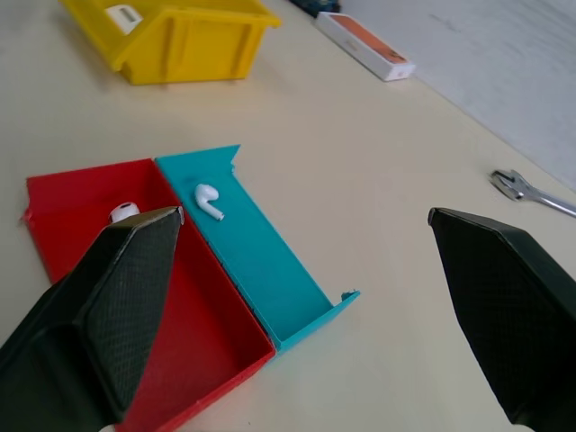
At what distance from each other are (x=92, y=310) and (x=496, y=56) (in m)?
0.798

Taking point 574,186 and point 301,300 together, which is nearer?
point 301,300

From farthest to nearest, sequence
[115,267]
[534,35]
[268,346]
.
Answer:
[534,35]
[268,346]
[115,267]

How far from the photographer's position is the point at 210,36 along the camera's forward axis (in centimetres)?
33.7

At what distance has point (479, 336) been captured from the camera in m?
0.077

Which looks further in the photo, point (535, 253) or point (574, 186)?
point (574, 186)

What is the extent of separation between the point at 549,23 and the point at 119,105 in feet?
2.279

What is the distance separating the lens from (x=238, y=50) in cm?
38.2

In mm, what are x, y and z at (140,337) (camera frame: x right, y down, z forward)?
(-30, 25, 73)

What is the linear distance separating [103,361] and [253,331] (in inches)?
5.48

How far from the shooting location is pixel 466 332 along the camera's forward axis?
0.082m

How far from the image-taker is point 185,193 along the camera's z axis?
0.265 metres

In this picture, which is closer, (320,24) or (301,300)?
(301,300)

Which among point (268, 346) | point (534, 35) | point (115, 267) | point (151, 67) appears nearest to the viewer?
point (115, 267)

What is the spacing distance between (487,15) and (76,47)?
671mm

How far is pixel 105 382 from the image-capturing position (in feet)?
0.201

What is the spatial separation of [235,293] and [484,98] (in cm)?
70.7

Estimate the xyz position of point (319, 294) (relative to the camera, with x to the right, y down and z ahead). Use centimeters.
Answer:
(2.6, 5.9, 26.2)

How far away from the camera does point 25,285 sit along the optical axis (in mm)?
198

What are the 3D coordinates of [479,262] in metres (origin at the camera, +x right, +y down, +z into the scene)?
(0.043, 0.010, 0.077)

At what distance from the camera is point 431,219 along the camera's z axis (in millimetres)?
105

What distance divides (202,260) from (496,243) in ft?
0.577

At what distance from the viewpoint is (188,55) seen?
0.341 metres
